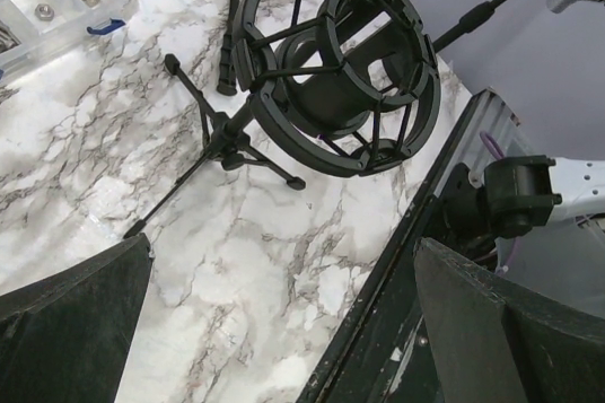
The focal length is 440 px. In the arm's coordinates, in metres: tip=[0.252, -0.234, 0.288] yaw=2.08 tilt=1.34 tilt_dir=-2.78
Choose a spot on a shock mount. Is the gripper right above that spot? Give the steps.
Shock mount: at (343, 76)
Spot straight below the gripper: (125, 332)
Error right in the image: about 0.016 m
Error up in the image: about 0.066 m
Image right, in the arm's axes = (cos(yaw), sin(yaw)) = (cos(2.08), sin(2.08)) = (-0.487, 0.873)
Image up, in the arm's axes = (-sin(yaw), cos(yaw)) = (-0.873, -0.487)
Move = error right * image right + error up * image up = 0.016 * (-0.487, 0.873) + 0.066 * (-0.873, -0.487) = (-0.065, -0.018) m
Target = tip + move = (0.252, -0.234) + (-0.065, -0.018) = (0.187, -0.252) m
Length of the move = sqrt((-0.065)^2 + (-0.018)^2) = 0.067 m
Lined up (within 0.02 m)? 0.067 >= 0.02, so no
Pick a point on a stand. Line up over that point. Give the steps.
Stand: at (233, 133)
Spot straight below the gripper: (125, 332)
Error right in the image: about 0.051 m
Error up in the image: about 0.164 m
Image right, in the arm's axes = (cos(yaw), sin(yaw)) = (cos(2.08), sin(2.08)) = (-0.487, 0.873)
Image up, in the arm's axes = (-sin(yaw), cos(yaw)) = (-0.873, -0.487)
Move = error right * image right + error up * image up = 0.051 * (-0.487, 0.873) + 0.164 * (-0.873, -0.487) = (-0.168, -0.035) m
Target = tip + move = (0.252, -0.234) + (-0.168, -0.035) = (0.084, -0.269) m
Length of the move = sqrt((-0.168)^2 + (-0.035)^2) = 0.172 m
Lined up to begin with (within 0.02 m)? 0.172 >= 0.02, so no
